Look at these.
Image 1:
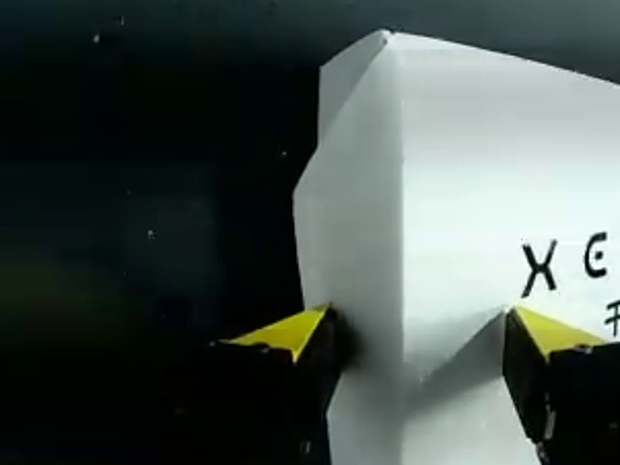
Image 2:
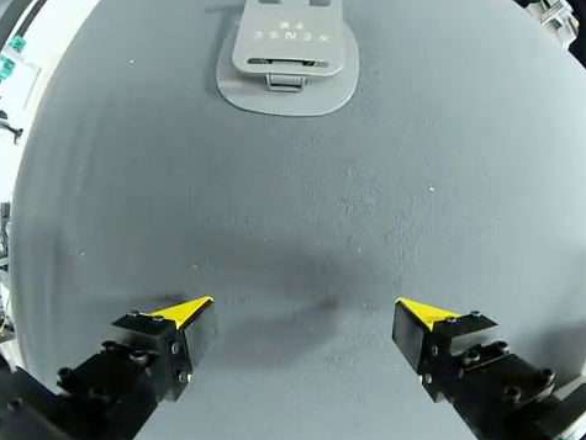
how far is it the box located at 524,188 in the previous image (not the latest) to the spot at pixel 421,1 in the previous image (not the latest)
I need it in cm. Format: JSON {"result_cm": 8.0}
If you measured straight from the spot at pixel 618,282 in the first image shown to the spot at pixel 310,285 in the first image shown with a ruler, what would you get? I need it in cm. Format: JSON {"result_cm": 10.5}
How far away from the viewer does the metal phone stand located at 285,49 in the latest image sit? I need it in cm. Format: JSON {"result_cm": 11.3}
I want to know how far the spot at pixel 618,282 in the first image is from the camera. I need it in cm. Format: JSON {"result_cm": 12.3}
